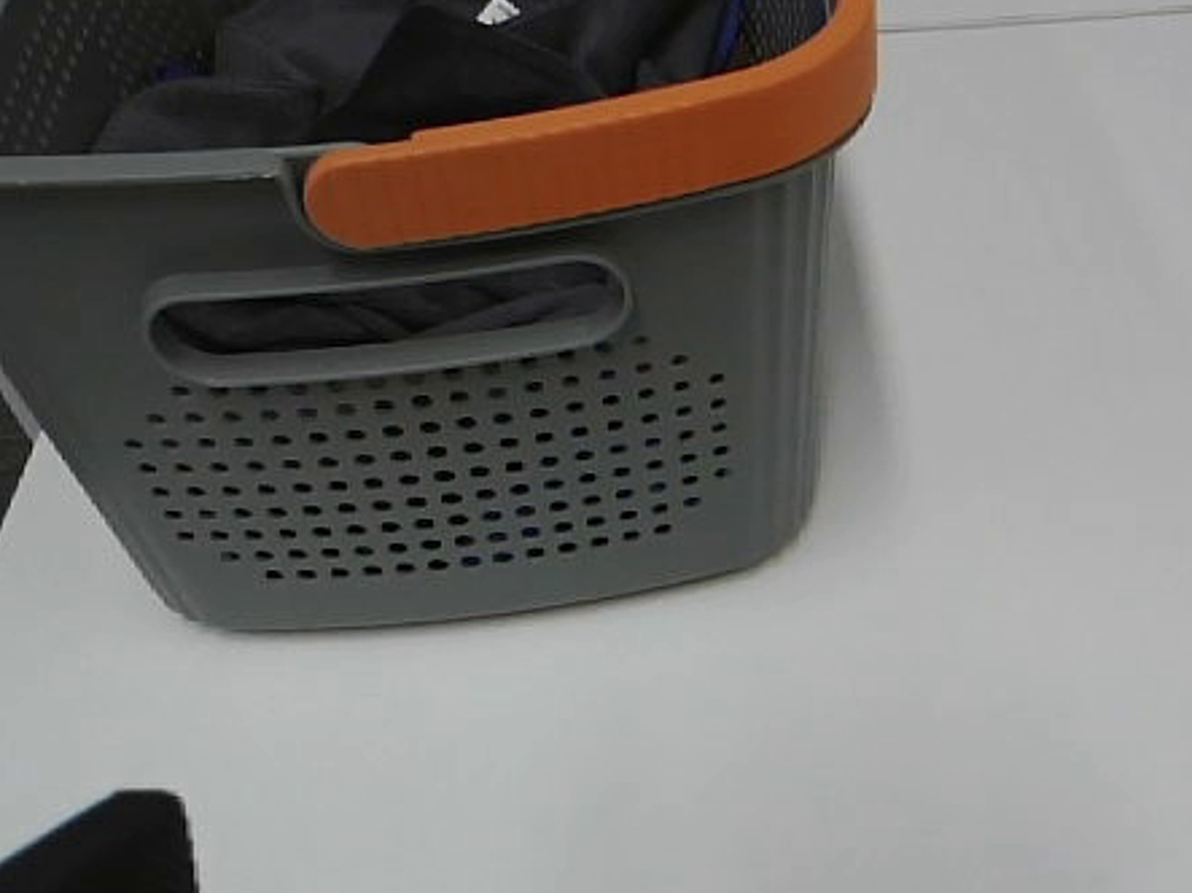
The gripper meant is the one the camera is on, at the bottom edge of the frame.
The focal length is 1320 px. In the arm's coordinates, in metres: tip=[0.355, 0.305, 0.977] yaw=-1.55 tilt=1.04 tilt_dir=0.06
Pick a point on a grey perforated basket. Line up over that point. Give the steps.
Grey perforated basket: pixel (488, 482)
Going straight down, the gripper lands: below the image
Gap right in the image ≈ -0.077 m
Gap up in the image ≈ 0.206 m
Image right, in the arm's axes = (cos(yaw), sin(yaw)) = (cos(-1.55), sin(-1.55)) = (0.021, -1.000)
Image up, in the arm's axes = (-sin(yaw), cos(yaw)) = (1.000, 0.021)
Move = gap right · image right + gap up · image up = -0.077 · (0.021, -1.000) + 0.206 · (1.000, 0.021) = (0.204, 0.081) m
New position = tip + move = (0.355, 0.305) + (0.204, 0.081) = (0.559, 0.386) m
Length of the move = √(0.204² + 0.081²) = 0.219 m
Lined up already (within 0.02 m)? 0.219 ≥ 0.02, so no
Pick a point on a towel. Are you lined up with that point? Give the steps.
Towel: pixel (407, 65)
Going straight down, the gripper lands: below the image
Gap right in the image ≈ -0.123 m
Gap up in the image ≈ 0.393 m
Image right, in the arm's axes = (cos(yaw), sin(yaw)) = (cos(-1.55), sin(-1.55)) = (0.021, -1.000)
Image up, in the arm's axes = (-sin(yaw), cos(yaw)) = (1.000, 0.021)
Move = gap right · image right + gap up · image up = -0.123 · (0.021, -1.000) + 0.393 · (1.000, 0.021) = (0.390, 0.131) m
New position = tip + move = (0.355, 0.305) + (0.390, 0.131) = (0.745, 0.436) m
Length of the move = √(0.390² + 0.131²) = 0.411 m
Lined up (within 0.02 m)? 0.411 ≥ 0.02, so no
